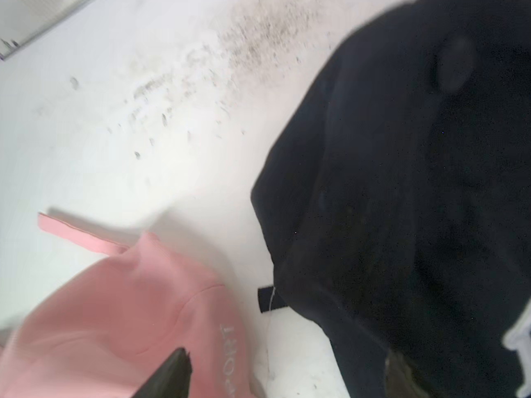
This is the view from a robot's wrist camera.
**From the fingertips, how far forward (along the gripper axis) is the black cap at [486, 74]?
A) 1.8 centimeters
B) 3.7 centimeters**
B

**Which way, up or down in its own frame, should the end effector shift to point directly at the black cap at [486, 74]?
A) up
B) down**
A

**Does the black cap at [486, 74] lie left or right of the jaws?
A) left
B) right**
B

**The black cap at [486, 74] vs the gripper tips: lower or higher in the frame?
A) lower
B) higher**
B

